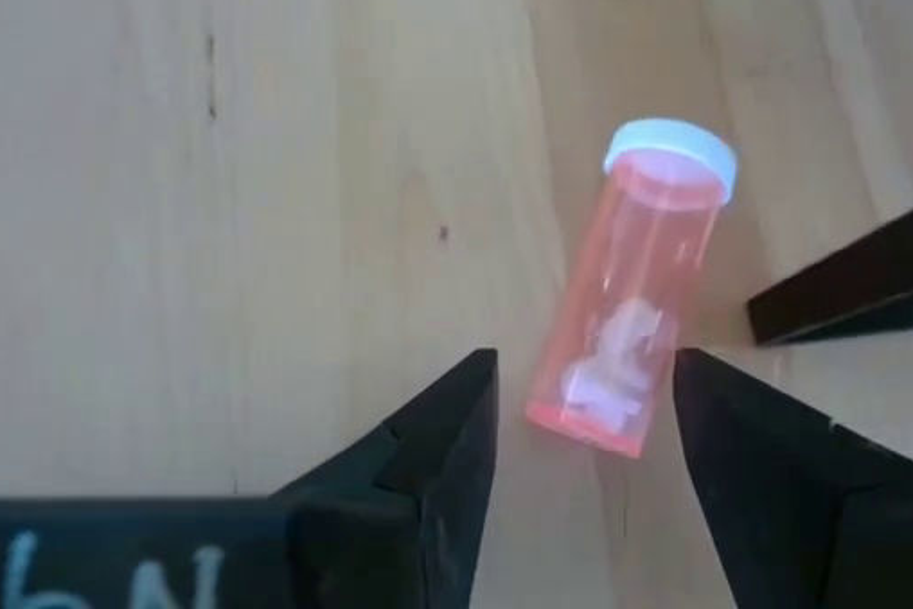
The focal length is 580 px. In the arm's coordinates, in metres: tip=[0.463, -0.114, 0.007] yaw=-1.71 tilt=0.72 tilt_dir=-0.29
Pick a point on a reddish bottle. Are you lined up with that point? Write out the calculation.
Reddish bottle: pixel (622, 295)
Spot straight below the gripper: (594, 377)
Gap right in the image ≈ 0.005 m
Gap up in the image ≈ 0.016 m
Image right, in the arm's axes = (cos(yaw), sin(yaw)) = (cos(-1.71), sin(-1.71)) = (-0.139, -0.990)
Image up, in the arm's axes = (-sin(yaw), cos(yaw)) = (0.990, -0.139)
Move = gap right × image right + gap up × image up = 0.005 × (-0.139, -0.990) + 0.016 × (0.990, -0.139) = (0.015, -0.007) m
New position = tip + move = (0.463, -0.114) + (0.015, -0.007) = (0.478, -0.121) m
Length of the move = √(0.015² + (-0.007)²) = 0.017 m
Lined up (within 0.02 m)? 0.017 < 0.02, so yes
